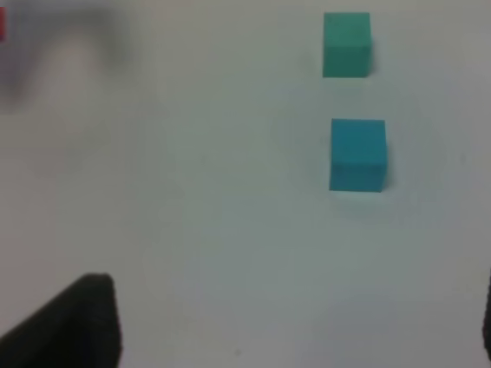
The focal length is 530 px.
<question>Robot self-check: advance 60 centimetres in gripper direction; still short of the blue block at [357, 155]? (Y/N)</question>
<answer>N</answer>
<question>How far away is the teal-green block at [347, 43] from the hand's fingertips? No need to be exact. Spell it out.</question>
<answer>thirty-five centimetres</answer>
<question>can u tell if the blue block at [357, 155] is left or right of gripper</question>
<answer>right</answer>
